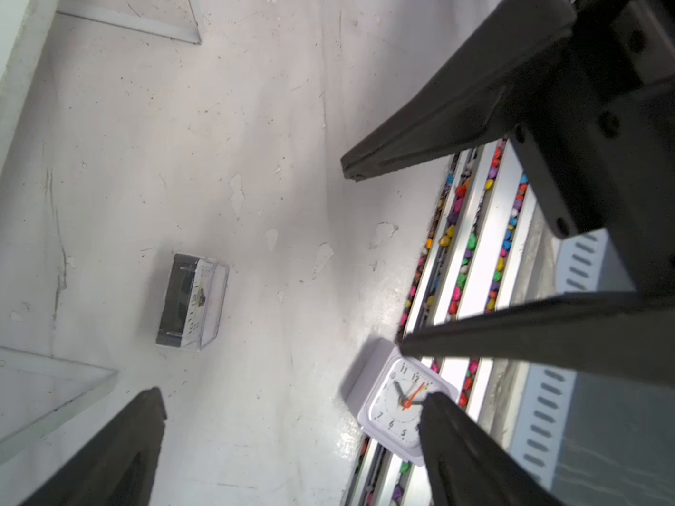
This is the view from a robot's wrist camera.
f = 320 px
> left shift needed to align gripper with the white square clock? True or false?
false
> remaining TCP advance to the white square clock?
approx. 10.8 cm
